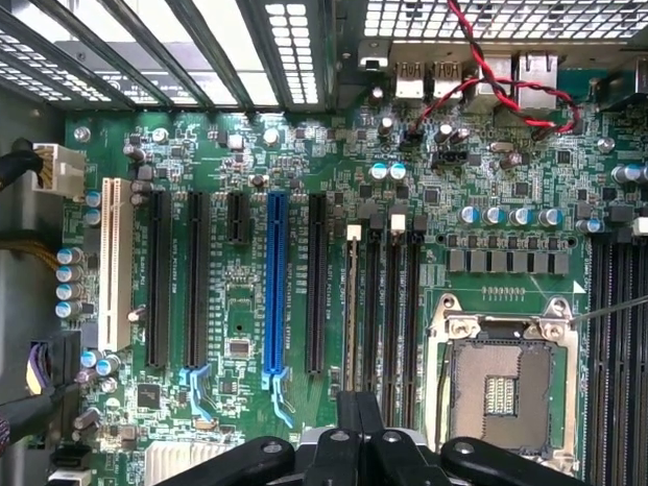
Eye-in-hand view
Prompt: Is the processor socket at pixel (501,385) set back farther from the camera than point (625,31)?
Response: Yes.

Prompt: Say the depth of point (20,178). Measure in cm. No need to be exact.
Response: About 20 centimetres.

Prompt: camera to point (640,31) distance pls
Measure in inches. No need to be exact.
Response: About 7 inches.

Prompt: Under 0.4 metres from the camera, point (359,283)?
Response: Yes.

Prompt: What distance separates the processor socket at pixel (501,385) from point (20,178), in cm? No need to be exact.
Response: About 26 centimetres.

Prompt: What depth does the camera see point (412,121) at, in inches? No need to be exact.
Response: About 8 inches.

